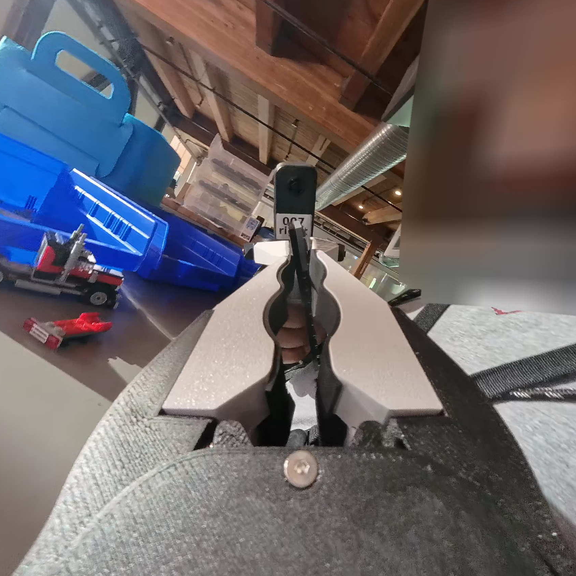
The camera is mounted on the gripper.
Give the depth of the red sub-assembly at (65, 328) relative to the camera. 22.9 cm
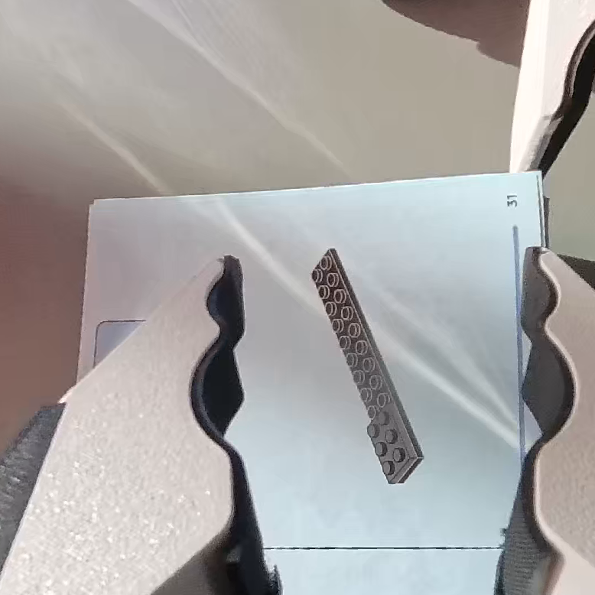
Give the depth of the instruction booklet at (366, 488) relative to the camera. 15.8 cm
